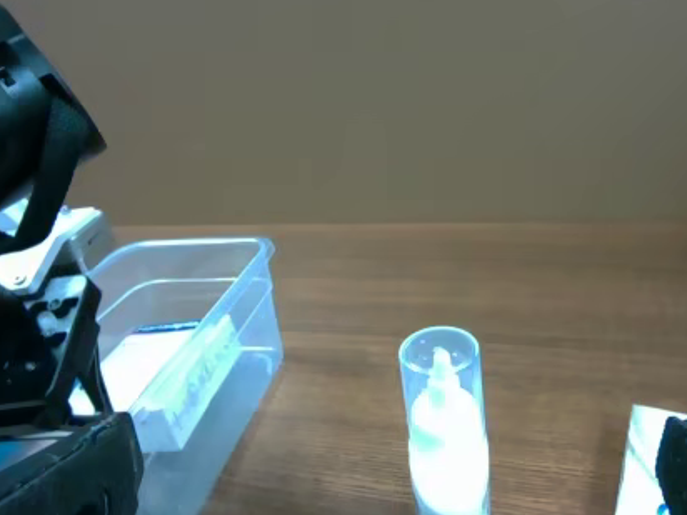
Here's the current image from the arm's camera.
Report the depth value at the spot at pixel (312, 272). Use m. 0.563 m.
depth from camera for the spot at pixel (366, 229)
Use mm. 640 mm.
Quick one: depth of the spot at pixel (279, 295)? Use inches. 20.9 in.
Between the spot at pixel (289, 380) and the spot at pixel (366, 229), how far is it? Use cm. 26.9 cm.
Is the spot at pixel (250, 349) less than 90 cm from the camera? Yes.
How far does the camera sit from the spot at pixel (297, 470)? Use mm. 332 mm.
